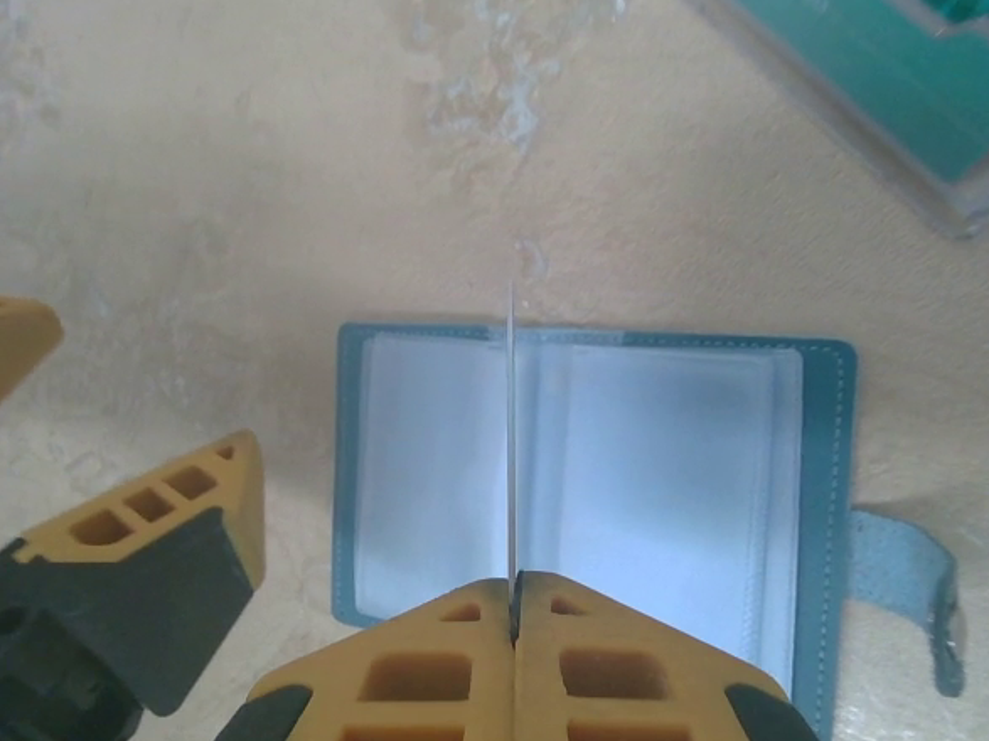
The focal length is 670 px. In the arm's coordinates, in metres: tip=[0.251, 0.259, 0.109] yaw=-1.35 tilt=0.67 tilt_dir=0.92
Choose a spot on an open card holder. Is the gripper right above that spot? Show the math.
Open card holder: at (654, 475)
Going straight down, the gripper lands at: (684, 505)
Error right in the picture ≈ -0.008 m
Error up in the picture ≈ 0.008 m
Picture right, in the arm's axes = (cos(yaw), sin(yaw)) = (cos(-1.35), sin(-1.35)) = (0.219, -0.976)
Picture up, in the arm's axes = (-sin(yaw), cos(yaw)) = (0.976, 0.219)
Move = error right × picture right + error up × picture up = -0.008 × (0.219, -0.976) + 0.008 × (0.976, 0.219) = (0.006, 0.010) m
Goal = tip + move = (0.251, 0.259) + (0.006, 0.010) = (0.257, 0.269) m
Length of the move = √(0.006² + 0.010²) = 0.012 m
Lined up (within 0.02 m)? 0.012 < 0.02, so yes
